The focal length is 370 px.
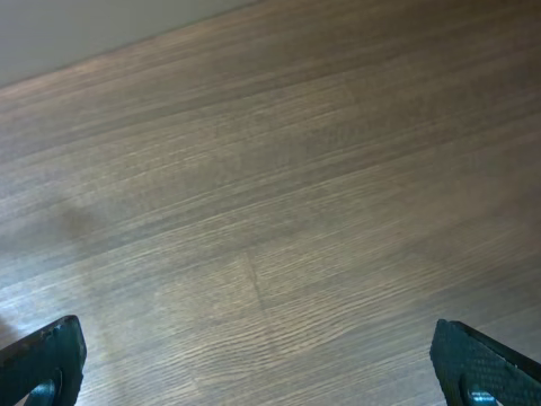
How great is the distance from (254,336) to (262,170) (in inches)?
6.30

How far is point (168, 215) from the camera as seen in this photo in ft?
1.185

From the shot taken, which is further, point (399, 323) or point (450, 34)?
point (450, 34)

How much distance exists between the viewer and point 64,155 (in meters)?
0.385

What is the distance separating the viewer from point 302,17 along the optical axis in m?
0.442

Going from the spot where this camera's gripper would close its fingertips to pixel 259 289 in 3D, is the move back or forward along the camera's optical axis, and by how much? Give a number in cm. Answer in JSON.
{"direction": "forward", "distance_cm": 24.2}

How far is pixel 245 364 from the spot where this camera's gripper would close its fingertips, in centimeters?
24.5

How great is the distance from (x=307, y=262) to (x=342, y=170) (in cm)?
10.1

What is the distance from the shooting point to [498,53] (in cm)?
42.0

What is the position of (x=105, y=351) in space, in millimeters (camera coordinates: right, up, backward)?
(-146, -131, -320)

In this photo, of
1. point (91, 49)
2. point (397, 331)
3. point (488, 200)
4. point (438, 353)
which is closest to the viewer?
point (438, 353)

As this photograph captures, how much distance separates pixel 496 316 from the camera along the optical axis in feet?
1.067

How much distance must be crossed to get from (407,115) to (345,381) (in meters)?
0.273

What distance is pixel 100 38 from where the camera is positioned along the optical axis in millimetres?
413

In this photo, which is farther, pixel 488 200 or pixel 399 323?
pixel 488 200

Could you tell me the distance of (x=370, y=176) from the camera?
372 mm

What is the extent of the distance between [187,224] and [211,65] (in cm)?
19.1

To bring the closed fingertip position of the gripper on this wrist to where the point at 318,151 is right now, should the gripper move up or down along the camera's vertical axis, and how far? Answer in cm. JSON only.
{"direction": "up", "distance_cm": 8.8}

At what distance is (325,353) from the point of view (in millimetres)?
317

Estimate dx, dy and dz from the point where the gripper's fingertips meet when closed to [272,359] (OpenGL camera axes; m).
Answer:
(0.002, -0.101, -0.222)

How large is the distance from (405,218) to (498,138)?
0.140 m

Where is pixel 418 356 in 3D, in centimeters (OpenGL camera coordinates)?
(12.8, -13.3, -31.5)

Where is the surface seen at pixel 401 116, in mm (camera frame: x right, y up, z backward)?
(142, 93, -395)

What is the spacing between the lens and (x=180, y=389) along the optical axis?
0.310 meters

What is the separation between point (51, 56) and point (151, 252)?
25.8 centimetres

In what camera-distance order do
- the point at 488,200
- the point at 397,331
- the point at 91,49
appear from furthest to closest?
the point at 91,49 > the point at 488,200 > the point at 397,331

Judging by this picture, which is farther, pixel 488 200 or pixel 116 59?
pixel 116 59
